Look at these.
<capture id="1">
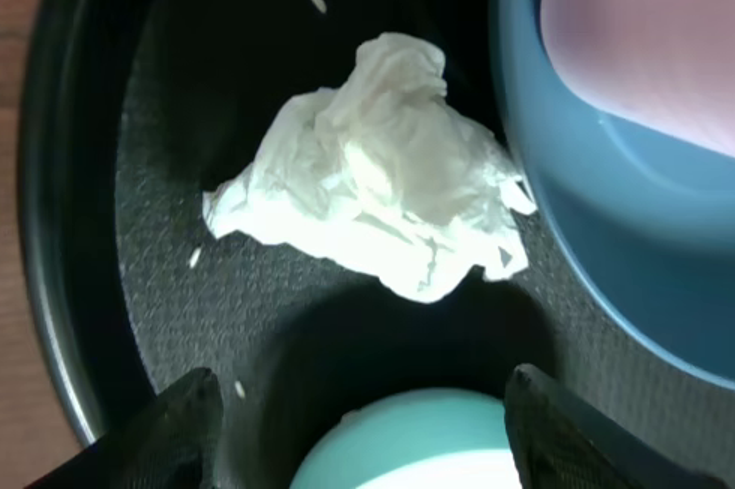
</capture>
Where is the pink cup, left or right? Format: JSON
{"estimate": "right"}
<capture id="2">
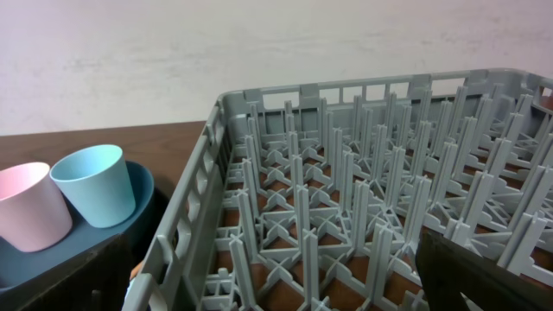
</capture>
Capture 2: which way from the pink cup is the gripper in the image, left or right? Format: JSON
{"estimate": "right"}
